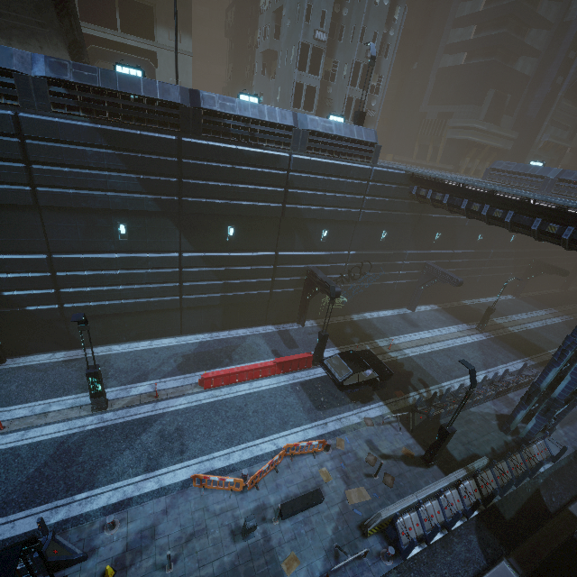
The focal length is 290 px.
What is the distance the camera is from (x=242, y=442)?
13.4m

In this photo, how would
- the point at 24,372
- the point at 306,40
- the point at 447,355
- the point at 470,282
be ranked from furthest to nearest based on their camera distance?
1. the point at 470,282
2. the point at 306,40
3. the point at 447,355
4. the point at 24,372

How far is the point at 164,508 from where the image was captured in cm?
1066

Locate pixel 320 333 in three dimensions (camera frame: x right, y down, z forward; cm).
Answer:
(198, 276, 1783)

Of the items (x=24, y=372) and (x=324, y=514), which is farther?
(x=24, y=372)

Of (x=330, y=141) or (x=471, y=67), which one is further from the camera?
(x=471, y=67)

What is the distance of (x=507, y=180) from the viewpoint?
2811cm

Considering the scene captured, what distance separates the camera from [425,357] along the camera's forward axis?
21.5 m

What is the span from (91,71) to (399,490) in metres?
22.3

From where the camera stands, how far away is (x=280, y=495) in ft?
38.2

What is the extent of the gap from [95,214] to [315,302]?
604 inches

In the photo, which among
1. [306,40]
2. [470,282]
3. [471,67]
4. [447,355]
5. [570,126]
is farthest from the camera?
[570,126]

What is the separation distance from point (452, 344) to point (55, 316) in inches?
1073

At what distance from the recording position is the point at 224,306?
19.7 m

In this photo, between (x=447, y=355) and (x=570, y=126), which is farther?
(x=570, y=126)

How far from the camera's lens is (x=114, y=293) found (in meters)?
16.0

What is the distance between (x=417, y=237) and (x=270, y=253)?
1336 centimetres

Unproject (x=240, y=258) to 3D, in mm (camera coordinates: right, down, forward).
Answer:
(-3041, -1904, 18188)

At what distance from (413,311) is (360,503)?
761 inches

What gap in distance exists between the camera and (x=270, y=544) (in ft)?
33.5

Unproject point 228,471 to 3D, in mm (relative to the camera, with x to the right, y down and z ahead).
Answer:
(-2529, 7703, 12172)

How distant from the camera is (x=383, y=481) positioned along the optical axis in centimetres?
1277

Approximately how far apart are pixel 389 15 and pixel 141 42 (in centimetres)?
2451
